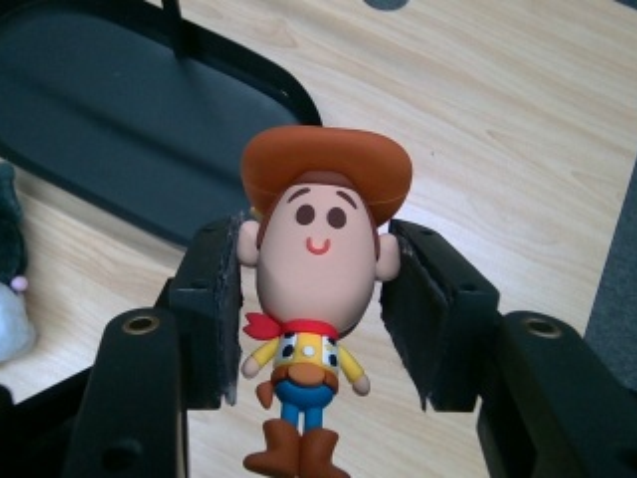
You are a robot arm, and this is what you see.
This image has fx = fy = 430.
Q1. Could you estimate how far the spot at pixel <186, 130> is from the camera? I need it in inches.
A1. 12.8 in

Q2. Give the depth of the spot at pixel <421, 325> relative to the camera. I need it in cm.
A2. 8.9 cm

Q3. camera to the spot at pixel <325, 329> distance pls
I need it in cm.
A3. 8.9 cm

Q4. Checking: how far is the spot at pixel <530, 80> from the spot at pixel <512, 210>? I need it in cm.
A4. 11.7 cm

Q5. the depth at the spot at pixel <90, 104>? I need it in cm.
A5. 31.8 cm

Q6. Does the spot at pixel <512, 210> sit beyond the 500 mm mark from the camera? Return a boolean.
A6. False

